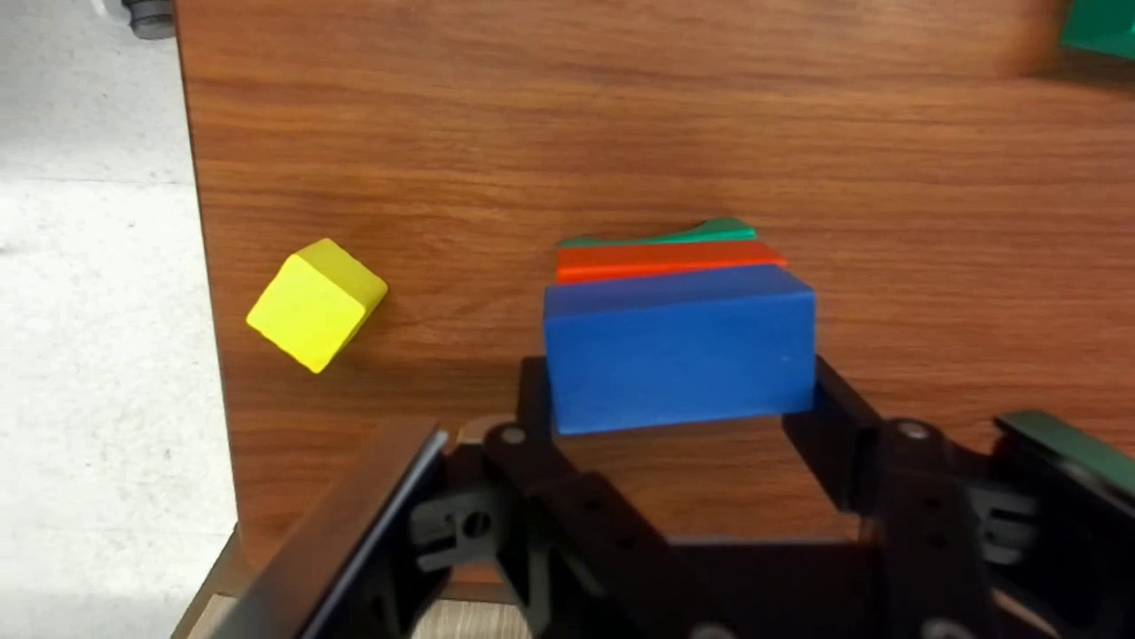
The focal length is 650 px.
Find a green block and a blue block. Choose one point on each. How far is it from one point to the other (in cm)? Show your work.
Green block: pixel (723, 229), depth ≈ 21.4 cm
Blue block: pixel (684, 347), depth ≈ 14.9 cm
Gap in the image plane ≈ 4.4 cm
Depth gap = 21.4 - 14.9 = 6.5 cm
Straight-line distance = sqrt(gap in the image plane^2 + depth gap^2) = sqrt(4.4^2 + 6.5^2) = 7.8 cm
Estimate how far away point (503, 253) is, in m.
0.240
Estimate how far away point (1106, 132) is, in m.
0.223
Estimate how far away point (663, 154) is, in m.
0.229
